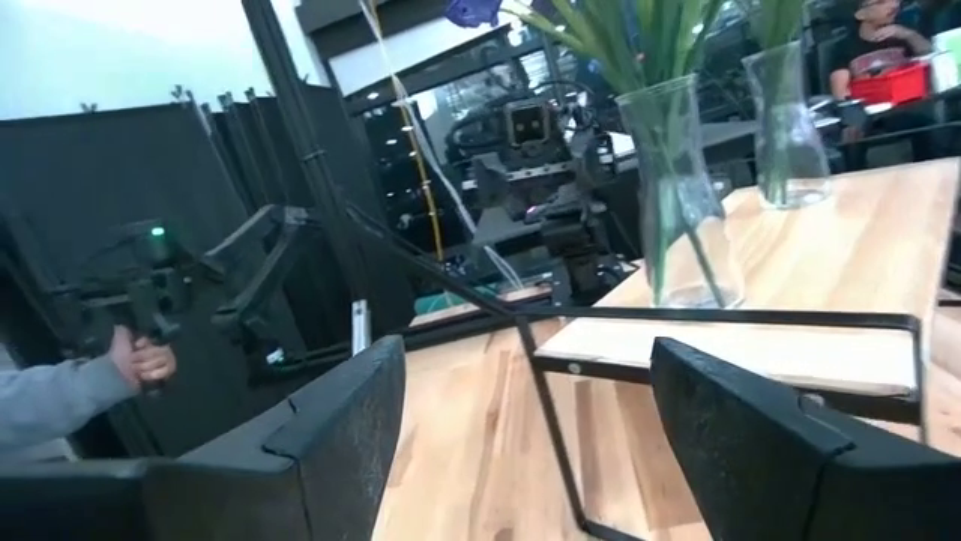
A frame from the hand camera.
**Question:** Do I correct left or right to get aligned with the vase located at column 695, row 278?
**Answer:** right

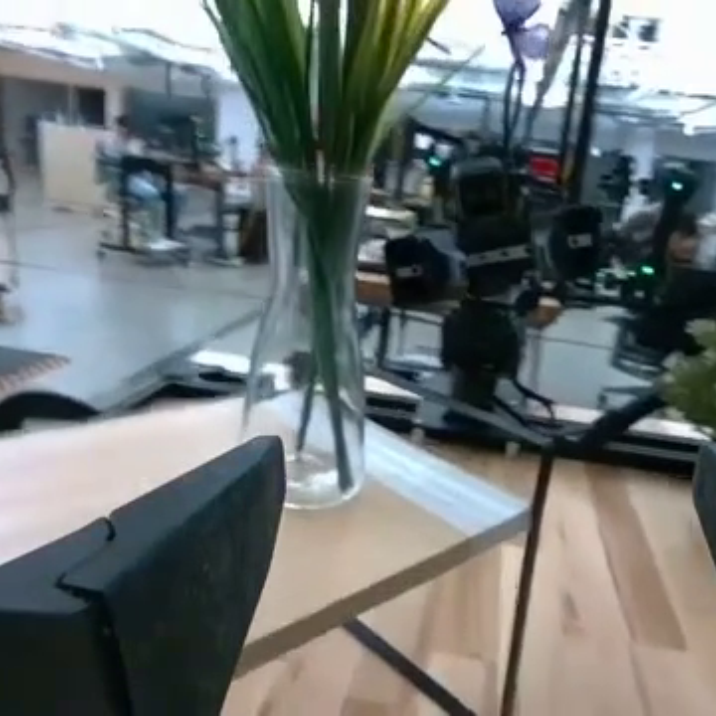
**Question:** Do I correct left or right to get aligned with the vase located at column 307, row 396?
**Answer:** left

